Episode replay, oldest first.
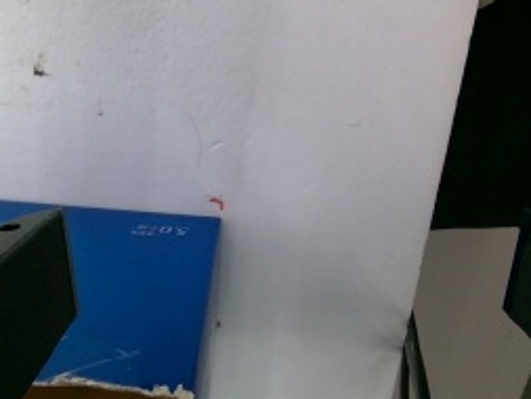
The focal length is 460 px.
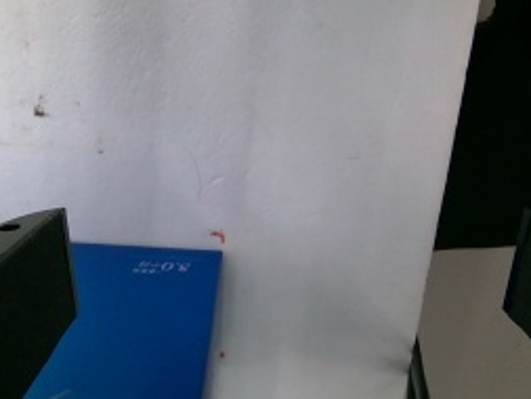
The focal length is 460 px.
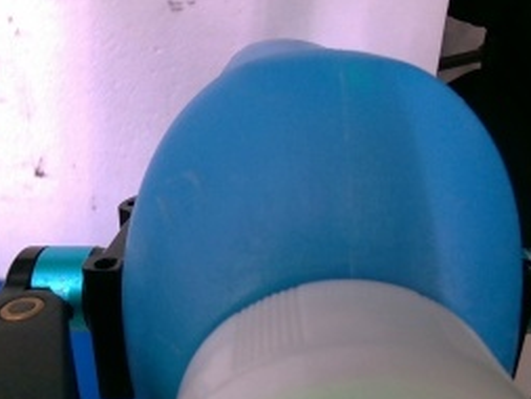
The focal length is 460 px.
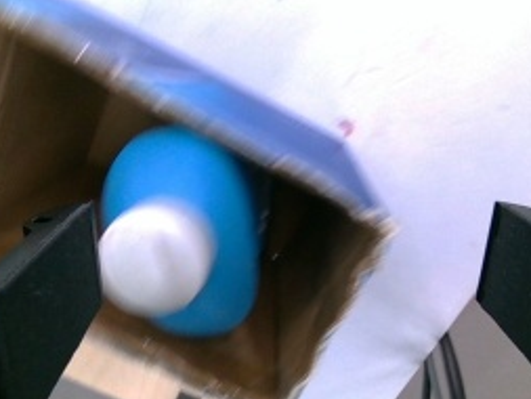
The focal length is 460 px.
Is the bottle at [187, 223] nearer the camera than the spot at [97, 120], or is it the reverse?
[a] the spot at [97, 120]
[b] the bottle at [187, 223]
b
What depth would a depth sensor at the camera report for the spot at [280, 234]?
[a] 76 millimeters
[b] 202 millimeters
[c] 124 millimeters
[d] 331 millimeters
d
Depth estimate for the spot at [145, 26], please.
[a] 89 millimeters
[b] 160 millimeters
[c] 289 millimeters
c
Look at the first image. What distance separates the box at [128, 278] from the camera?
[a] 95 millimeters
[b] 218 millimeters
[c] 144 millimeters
b
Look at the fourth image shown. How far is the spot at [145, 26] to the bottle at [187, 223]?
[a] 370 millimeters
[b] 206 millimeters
b
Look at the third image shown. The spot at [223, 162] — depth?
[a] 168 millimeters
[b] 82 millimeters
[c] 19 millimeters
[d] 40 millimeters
b
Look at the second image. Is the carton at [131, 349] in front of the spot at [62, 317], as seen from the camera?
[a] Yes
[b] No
b
